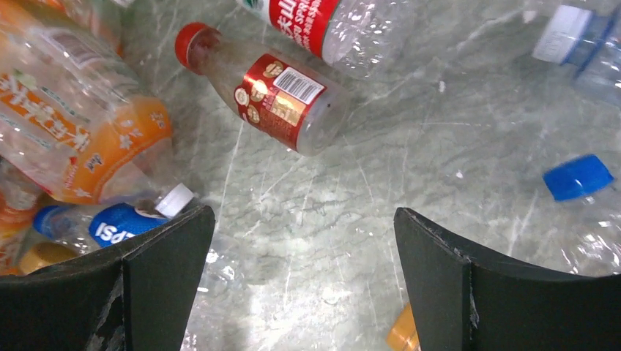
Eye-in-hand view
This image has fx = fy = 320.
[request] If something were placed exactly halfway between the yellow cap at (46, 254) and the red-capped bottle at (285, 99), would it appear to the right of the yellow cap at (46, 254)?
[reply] Yes
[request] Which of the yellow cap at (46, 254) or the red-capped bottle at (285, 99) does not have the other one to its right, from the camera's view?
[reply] The red-capped bottle
